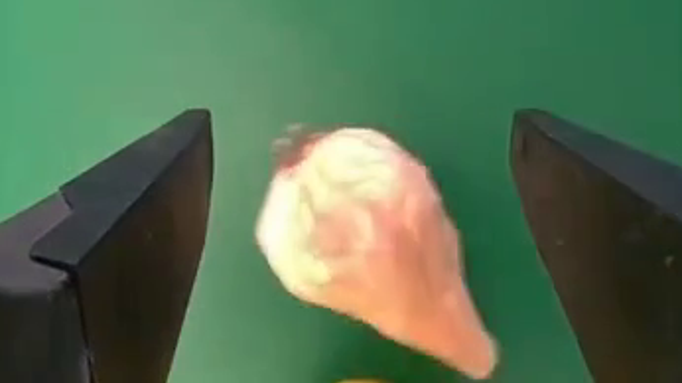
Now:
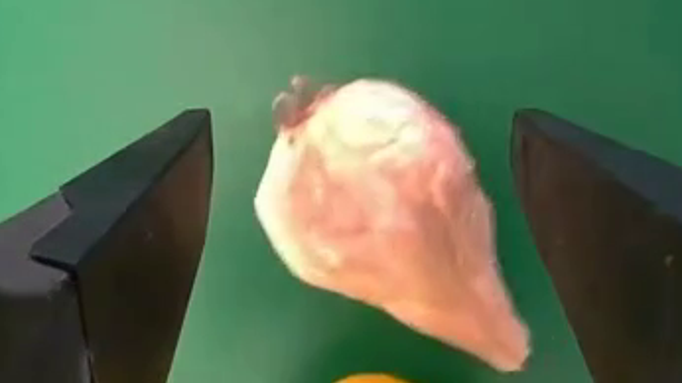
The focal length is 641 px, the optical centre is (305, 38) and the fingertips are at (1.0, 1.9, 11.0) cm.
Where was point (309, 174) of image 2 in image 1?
[300, 206]
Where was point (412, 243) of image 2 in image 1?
[390, 263]
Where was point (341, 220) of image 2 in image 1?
[328, 243]
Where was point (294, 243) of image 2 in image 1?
[288, 263]
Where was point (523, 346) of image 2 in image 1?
[491, 356]
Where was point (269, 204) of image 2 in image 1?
[266, 230]
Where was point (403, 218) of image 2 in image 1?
[381, 242]
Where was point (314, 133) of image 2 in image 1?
[306, 171]
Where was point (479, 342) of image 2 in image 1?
[451, 352]
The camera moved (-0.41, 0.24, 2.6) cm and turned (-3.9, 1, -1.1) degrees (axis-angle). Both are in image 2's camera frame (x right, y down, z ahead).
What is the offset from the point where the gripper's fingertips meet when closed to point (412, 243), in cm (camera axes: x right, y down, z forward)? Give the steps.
In image 1: (390, 263)
Lens distortion: small
Corrected for the turn = (390, 263) rotated by (3.9, -1, 1.1) degrees = (373, 216)
Parallax in x = 373 - 412 = -39 px
Pixels from centre = 373 - 305 = 68 px
Depth = (focal length * move right - pixels from centre * move ahead) / parallax = (641 * (-0.41) - 68 * 2.6) / (-39) = (-262.81 - 176.8) / (-39) = -439.61 / (-39) = 11.3 cm
Right of the camera = (x - centre x) * depth / focal length = (412 - 305) * 11.3 / 641 = 1.9 cm
Down from the camera = (y - centre y) * depth / focal length = (243 - 38) * 11.3 / 641 = 3.6 cm
Offset = (right, down, depth) - fingertips = (1.9, 3.6, 11.3) - (1.0, 1.9, 11.0) = (0.9, 1.7, 0.3) cm
Between the fingers? maybe
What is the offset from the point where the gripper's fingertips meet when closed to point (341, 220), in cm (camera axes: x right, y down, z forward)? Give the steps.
In image 1: (328, 243)
Lens distortion: small
Corrected for the turn = (328, 243) rotated by (3.9, -1, 1.1) degrees = (313, 196)
Parallax in x = 313 - 341 = -28 px
Pixels from centre = 313 - 305 = 8 px
Depth = (focal length * move right - pixels from centre * move ahead) / parallax = (641 * (-0.41) - 8 * 2.6) / (-28) = (-262.81 - 20.8) / (-28) = -283.61 / (-28) = 10.1 cm
Right of the camera = (x - centre x) * depth / focal length = (341 - 305) * 10.1 / 641 = 0.6 cm
Down from the camera = (y - centre y) * depth / focal length = (220 - 38) * 10.1 / 641 = 2.9 cm
Offset = (right, down, depth) - fingertips = (0.6, 2.9, 10.1) - (1.0, 1.9, 11.0) = (-0.4, 1.0, -0.9) cm
Between the fingers? yes
